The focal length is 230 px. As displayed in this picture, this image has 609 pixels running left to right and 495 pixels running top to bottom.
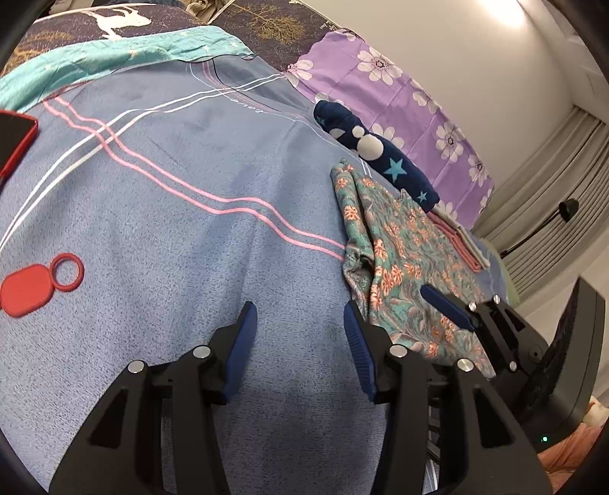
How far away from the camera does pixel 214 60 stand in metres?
0.338

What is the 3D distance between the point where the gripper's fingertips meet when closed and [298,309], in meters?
0.003

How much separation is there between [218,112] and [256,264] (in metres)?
0.250

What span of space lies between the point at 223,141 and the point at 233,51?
43.0 centimetres

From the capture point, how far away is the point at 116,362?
67 millimetres

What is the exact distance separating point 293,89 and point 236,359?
31.25 inches

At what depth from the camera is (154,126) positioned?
16.6 cm

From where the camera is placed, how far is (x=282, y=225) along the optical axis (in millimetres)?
171

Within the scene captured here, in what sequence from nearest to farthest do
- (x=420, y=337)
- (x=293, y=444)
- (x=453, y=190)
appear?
(x=293, y=444), (x=420, y=337), (x=453, y=190)

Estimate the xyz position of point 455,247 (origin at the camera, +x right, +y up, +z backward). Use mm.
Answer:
(407, 1, -527)

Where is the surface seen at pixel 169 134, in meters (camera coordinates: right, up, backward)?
(-0.123, 0.106, -0.175)

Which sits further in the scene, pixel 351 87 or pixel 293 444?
pixel 351 87

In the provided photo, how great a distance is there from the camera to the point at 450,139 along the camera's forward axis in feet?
3.459

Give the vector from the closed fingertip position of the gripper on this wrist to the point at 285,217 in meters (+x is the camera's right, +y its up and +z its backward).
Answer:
(-0.012, 0.058, -0.047)

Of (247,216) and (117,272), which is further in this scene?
(247,216)

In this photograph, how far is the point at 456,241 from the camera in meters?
0.521

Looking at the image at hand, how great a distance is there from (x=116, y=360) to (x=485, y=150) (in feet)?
6.115

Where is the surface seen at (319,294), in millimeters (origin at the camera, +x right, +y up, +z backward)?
(11, -30, -148)

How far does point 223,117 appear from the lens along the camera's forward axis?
264 millimetres

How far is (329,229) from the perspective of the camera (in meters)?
0.198

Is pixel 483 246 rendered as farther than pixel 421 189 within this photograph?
Yes

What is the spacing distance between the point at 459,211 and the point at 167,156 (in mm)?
1532

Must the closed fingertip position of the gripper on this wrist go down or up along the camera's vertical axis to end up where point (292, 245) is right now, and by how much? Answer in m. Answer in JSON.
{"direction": "up", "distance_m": 0.036}

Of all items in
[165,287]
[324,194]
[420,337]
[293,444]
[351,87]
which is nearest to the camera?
[293,444]

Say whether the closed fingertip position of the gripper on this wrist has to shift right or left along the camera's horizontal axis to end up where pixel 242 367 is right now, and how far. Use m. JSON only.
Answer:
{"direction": "left", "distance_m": 0.023}

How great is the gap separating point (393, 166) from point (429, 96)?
0.934 meters

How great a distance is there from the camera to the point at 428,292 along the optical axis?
6.78 inches
